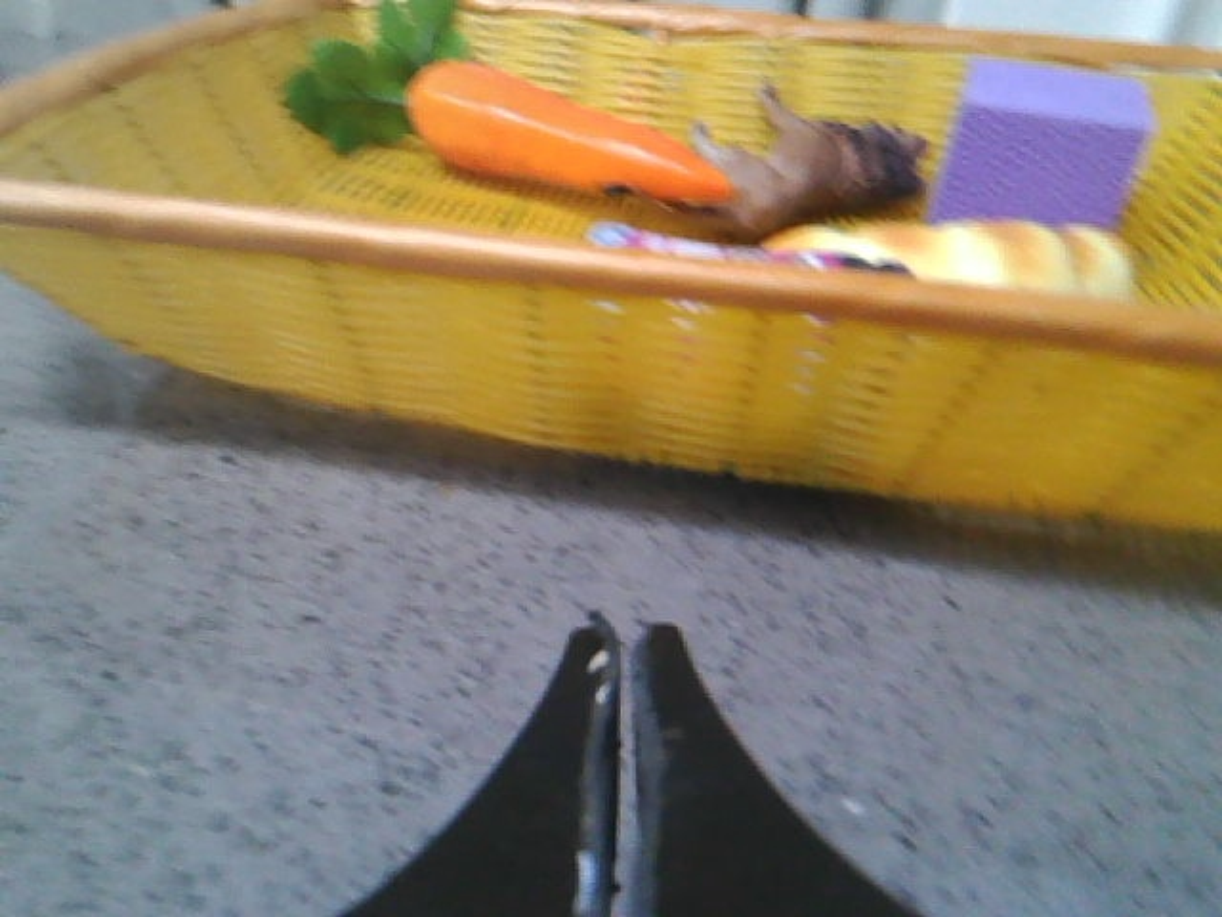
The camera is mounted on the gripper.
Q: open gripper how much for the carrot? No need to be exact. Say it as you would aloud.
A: Three centimetres
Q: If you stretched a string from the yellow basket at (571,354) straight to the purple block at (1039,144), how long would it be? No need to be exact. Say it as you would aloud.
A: Twenty-one centimetres
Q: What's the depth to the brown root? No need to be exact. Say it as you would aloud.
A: Thirty-seven centimetres
